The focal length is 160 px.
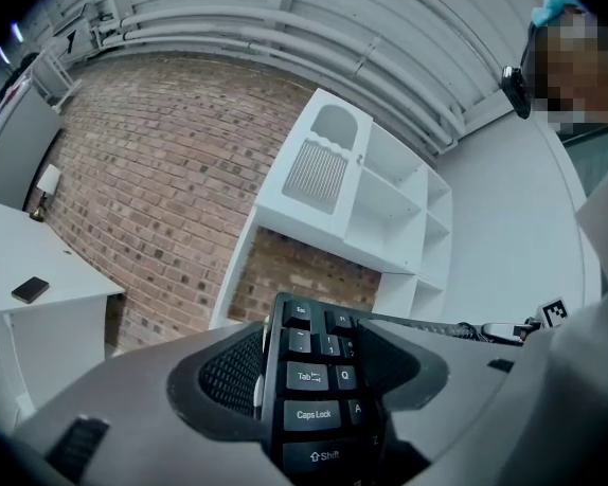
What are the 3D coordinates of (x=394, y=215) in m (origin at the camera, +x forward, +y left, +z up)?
(0.816, -0.510, 0.155)

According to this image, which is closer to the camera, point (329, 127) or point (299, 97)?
point (329, 127)

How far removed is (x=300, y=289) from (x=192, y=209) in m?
0.661

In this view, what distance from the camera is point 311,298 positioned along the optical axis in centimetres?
79.1

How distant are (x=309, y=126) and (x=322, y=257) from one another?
23.92 inches

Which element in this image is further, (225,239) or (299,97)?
(299,97)

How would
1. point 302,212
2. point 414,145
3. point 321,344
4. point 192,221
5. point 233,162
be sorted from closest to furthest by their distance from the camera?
point 321,344
point 302,212
point 192,221
point 233,162
point 414,145

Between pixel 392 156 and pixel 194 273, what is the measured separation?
1205 millimetres

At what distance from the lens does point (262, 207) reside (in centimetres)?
45.7

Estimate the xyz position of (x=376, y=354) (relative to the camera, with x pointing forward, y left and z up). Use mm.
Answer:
(67, -36, -57)

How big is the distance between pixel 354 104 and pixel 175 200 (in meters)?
1.484

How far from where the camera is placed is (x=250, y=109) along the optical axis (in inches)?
31.88

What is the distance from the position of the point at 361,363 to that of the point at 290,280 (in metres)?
0.709

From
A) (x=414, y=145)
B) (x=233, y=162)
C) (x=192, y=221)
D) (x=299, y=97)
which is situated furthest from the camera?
(x=414, y=145)

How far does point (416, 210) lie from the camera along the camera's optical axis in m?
0.696

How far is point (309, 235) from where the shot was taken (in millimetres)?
603

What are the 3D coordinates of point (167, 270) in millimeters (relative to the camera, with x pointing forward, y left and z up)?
(622, 638, -130)

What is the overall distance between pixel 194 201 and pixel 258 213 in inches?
17.42

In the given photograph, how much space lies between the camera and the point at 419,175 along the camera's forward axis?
0.745 metres

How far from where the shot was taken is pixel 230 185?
2.428ft

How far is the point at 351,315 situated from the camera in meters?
0.102

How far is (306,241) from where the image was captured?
2.383ft

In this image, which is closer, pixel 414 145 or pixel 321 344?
pixel 321 344
